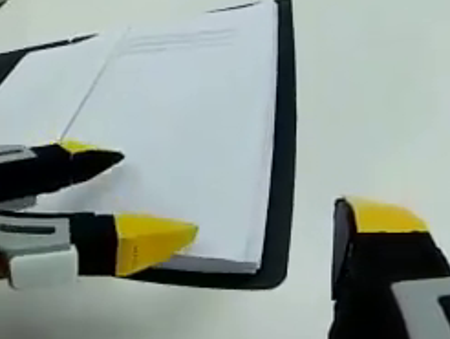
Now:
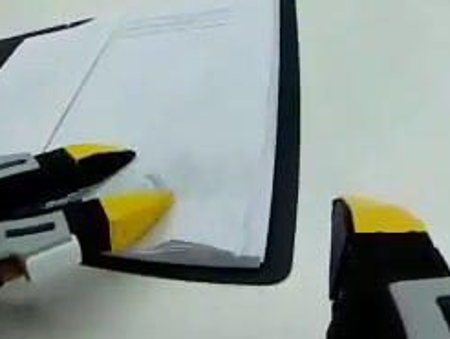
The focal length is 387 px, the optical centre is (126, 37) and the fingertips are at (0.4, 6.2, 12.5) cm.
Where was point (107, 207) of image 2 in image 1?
[118, 226]
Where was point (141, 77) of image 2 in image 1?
[142, 93]
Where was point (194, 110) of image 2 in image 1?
[194, 125]
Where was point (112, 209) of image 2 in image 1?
[123, 228]
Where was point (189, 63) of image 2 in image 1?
[189, 79]
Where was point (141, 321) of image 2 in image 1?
[141, 326]
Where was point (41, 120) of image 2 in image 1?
[42, 133]
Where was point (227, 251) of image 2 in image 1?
[225, 259]
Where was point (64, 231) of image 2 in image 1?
[65, 239]
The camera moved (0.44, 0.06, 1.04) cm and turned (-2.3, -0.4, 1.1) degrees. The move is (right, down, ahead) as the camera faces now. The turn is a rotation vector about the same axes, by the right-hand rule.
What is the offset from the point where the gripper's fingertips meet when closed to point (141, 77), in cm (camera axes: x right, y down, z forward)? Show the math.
In image 1: (142, 93)
Lens distortion: small
Corrected for the turn = (142, 93) rotated by (2.3, 0.4, -1.1) degrees = (146, 77)
Disparity in x = 146 − 141 = 5 px, too small to triangulate
Depth ≈ 34.2 cm
Right of the camera = (x − centre x) × depth ÷ focal length = (141 − 126) × 34.2 ÷ 387 = 1.3 cm
Down from the camera = (y − centre y) × depth ÷ focal length = (77 − 37) × 34.2 ÷ 387 = 3.5 cm
From the fingertips = (right, down, depth) − fingertips = (1.3, 3.5, 34.2) − (0.4, 6.2, 12.5) = (0.9, -2.7, 21.7) cm
Between the fingers? no
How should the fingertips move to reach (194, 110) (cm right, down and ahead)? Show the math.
In image 1: (194, 125)
Lens distortion: small
Corrected for the turn = (194, 125) rotated by (2.3, 0.4, -1.1) degrees = (198, 108)
Disparity in x = 198 − 194 = 4 px, too small to triangulate
Depth ≈ 27.8 cm
Right of the camera ≈ 5.0 cm
Down from the camera ≈ 5.4 cm
From the fingertips = (right, down, depth) − fingertips = (5.0, 5.4, 27.8) − (0.4, 6.2, 12.5) = (4.6, -0.8, 15.3) cm
Between the fingers? no
